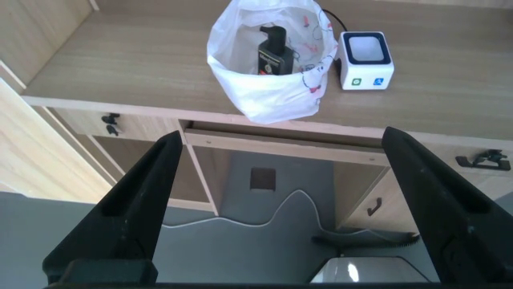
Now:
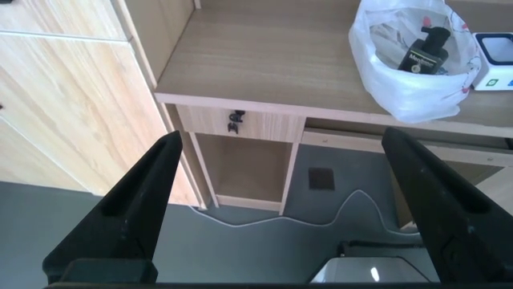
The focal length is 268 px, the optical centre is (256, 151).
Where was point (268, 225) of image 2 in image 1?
[203, 226]
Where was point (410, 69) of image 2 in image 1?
[264, 69]
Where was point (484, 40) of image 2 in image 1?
[351, 39]
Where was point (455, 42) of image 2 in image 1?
[323, 42]
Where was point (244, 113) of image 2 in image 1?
[118, 116]
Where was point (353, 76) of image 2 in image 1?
hidden
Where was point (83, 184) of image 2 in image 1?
[11, 186]
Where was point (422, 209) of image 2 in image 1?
on the gripper
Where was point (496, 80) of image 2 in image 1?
[359, 79]
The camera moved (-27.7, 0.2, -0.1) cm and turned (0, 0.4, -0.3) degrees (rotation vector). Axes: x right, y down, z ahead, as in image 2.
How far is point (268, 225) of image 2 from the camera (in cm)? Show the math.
Match in image 1: (203, 226)
Lens distortion: small
Without the rotation = (203, 226) rotated by (0, -0.4, 0.3) degrees = (201, 226)
Shift in x = 201 - 268 = -67 px
Pixels from centre = 201 - 256 = -55 px
Depth = (focal length * move right - pixels from centre * move ahead) / shift = (268 * (-27.7) - (-55) * (-0.1)) / (-67) = (-7423.6 - 5.5) / (-67) = -7429.1 / (-67) = 110.9 cm
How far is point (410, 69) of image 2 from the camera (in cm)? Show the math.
Match in image 1: (264, 69)
Lens distortion: small
Without the rotation = (264, 69) rotated by (0, -0.4, 0.3) degrees = (263, 69)
Shift in x = 263 - 410 = -147 px
Pixels from centre = 263 - 256 = 7 px
Depth = (focal length * move right - pixels from centre * move ahead) / shift = (268 * (-27.7) - 7 * (-0.1)) / (-147) = (-7423.6 - (-0.7)) / (-147) = -7422.9 / (-147) = 50.5 cm
